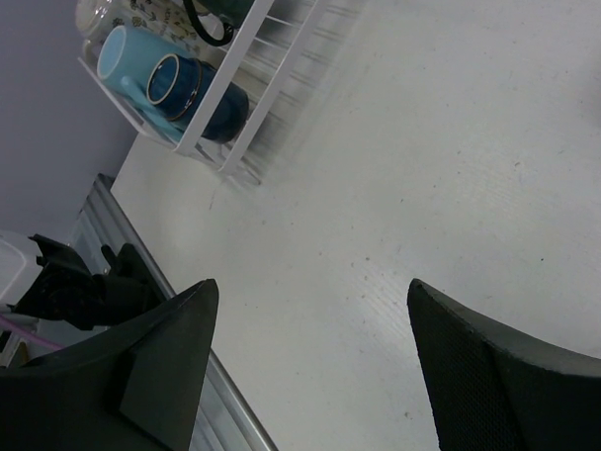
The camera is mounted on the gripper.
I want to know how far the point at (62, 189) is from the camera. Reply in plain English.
The camera is separated from the point at (62, 189) by 669 millimeters.
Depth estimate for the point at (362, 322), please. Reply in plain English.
The point at (362, 322) has a depth from the camera of 316 millimeters.
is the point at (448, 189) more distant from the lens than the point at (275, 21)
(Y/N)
N
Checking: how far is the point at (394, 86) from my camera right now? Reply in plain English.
By my estimate, the point at (394, 86) is 346 millimeters from the camera.
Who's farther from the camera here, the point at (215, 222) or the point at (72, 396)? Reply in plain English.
Of the point at (215, 222) and the point at (72, 396), the one with the larger depth is the point at (215, 222).
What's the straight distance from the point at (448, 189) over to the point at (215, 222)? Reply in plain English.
The segment joining the point at (448, 189) and the point at (215, 222) has a length of 274 millimeters.
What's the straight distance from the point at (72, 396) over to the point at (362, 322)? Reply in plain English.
The real-world distance between the point at (72, 396) and the point at (362, 322) is approximately 274 millimeters.
